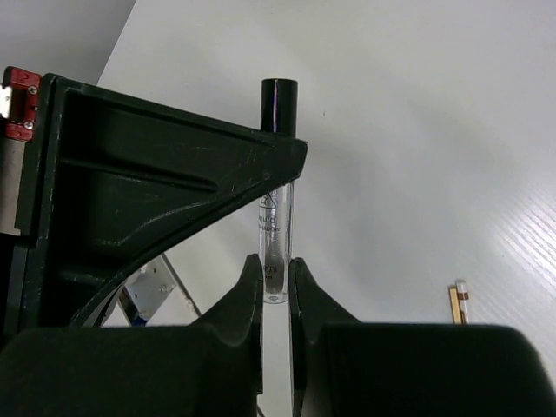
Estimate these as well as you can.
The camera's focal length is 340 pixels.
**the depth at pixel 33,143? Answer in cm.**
Maybe 10 centimeters.

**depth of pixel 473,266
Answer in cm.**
It's roughly 27 centimeters from the lens.

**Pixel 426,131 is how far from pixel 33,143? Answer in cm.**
Somewhere around 28 centimeters.

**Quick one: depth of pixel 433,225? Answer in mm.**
I'd say 290 millimeters.

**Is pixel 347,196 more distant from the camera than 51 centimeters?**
no

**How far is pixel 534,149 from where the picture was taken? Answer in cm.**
Estimated at 25 centimeters.

